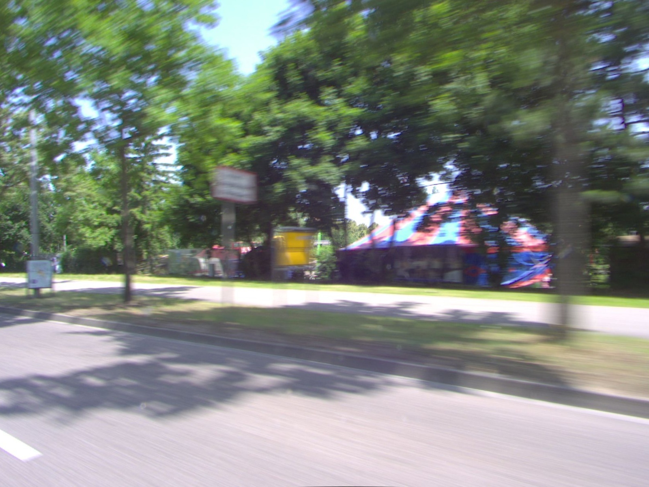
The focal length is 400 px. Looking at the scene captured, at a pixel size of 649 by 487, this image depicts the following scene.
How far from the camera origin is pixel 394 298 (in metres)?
10.4

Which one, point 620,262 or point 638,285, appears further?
point 620,262

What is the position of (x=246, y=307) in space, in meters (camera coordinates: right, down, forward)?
(-1.89, 1.52, 9.86)

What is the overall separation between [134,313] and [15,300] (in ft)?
20.6

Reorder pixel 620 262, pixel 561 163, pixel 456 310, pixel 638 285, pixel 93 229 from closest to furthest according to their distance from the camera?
pixel 561 163 < pixel 456 310 < pixel 638 285 < pixel 620 262 < pixel 93 229

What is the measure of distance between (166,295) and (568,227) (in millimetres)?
11499

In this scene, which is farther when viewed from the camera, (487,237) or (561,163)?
(487,237)

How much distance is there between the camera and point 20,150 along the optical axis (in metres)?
16.3

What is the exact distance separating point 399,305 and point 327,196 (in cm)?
799

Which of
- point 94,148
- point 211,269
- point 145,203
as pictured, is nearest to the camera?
point 94,148

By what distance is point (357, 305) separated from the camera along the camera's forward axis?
31.5 ft

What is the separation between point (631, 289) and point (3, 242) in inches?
2025

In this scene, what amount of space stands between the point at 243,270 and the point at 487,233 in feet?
54.9

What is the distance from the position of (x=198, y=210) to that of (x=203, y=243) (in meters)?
1.69

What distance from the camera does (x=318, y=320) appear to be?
795 cm

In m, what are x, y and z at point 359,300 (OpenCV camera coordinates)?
(0.93, 1.43, 10.27)

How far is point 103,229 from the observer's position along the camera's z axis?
96.8 feet

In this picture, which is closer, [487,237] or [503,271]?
[487,237]

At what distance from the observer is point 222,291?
1359 centimetres

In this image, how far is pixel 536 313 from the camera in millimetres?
7943

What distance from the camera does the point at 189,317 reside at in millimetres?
8477

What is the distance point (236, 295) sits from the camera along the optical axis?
1224cm

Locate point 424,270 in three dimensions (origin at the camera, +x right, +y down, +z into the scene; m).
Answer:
(4.90, 1.28, 19.28)
